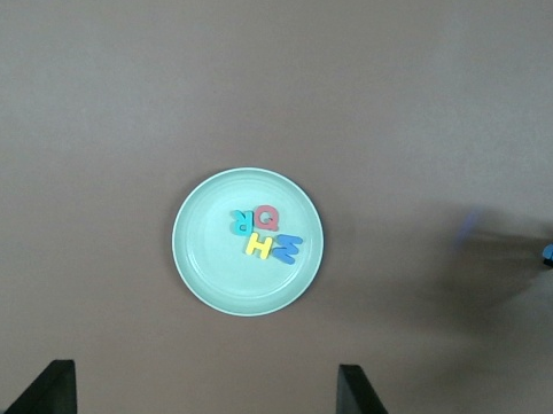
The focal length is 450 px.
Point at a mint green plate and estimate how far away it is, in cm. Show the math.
Pixel: (243, 284)
Opposite edges: (172, 241), (322, 241)
Span in the image = 322 - 172 = 150 px
True span ≈ 19.9 cm
Distance from the camera = focal length * true span / span in the image = 450 * 19.9 / 150 = 59.7 cm
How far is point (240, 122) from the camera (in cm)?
59.2
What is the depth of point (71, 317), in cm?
63.1
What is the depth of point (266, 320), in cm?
62.9
